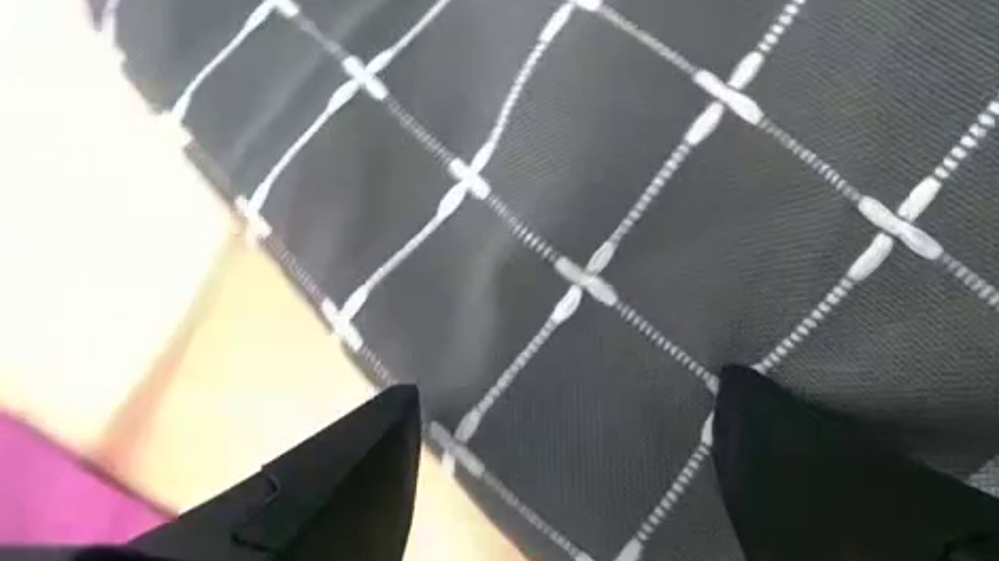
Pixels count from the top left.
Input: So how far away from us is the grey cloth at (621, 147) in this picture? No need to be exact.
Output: 11 cm
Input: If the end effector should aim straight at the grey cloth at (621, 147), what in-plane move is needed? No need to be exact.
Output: 1 cm right, then 4 cm up
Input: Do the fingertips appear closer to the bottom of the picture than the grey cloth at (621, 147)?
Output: yes
